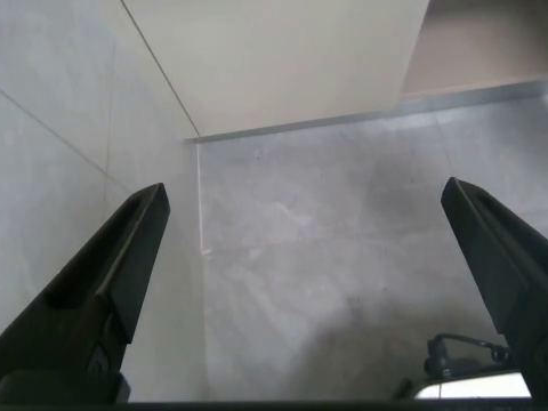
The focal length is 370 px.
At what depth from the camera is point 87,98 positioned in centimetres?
40.0

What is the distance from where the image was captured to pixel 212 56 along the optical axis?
543 mm

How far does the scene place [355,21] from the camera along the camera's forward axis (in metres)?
0.514

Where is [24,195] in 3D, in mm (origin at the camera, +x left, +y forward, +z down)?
(195, 291, -7)

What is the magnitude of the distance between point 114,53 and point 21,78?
7.89 inches

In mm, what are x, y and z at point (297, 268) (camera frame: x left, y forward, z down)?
(-47, 750, 128)

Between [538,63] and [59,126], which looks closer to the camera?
[59,126]

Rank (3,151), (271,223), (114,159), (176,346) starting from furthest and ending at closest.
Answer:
(271,223) → (176,346) → (114,159) → (3,151)

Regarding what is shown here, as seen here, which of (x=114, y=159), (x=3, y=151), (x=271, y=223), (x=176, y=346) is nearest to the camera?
(x=3, y=151)

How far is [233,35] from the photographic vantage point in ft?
1.681

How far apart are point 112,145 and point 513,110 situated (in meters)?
0.827

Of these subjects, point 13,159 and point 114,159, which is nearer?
point 13,159

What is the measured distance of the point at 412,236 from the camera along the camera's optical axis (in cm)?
74.9

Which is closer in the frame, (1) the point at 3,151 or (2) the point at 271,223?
(1) the point at 3,151

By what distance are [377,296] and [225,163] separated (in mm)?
427

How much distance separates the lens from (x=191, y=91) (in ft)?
2.016

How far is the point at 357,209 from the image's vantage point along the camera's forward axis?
77.7cm

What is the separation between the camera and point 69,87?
1.205 feet

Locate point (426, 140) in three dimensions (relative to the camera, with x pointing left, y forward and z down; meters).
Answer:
(-0.335, 0.812, -0.142)

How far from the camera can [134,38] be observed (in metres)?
0.491

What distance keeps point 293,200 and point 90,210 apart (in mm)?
472

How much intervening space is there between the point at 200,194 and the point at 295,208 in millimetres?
209

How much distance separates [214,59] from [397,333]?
22.74 inches
